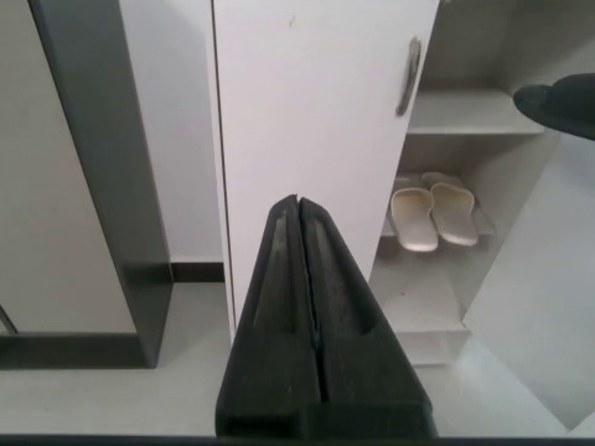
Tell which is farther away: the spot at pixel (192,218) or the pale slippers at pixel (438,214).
The spot at pixel (192,218)
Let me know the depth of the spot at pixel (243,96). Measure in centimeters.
51 centimeters
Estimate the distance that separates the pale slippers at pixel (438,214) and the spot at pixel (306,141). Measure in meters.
0.34 meters
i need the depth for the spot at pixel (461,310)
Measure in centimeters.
87 centimeters
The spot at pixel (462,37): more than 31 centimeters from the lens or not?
Yes
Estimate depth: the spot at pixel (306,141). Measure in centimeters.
55 centimeters
